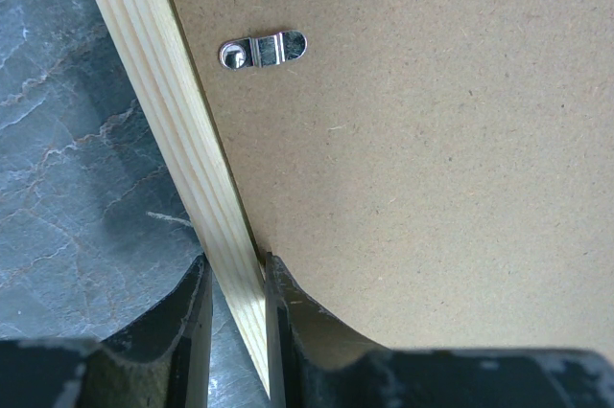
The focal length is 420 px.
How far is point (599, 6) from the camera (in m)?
0.132
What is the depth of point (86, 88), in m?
0.118
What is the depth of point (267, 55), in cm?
11.9
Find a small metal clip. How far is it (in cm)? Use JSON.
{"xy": [265, 51], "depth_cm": 11.8}
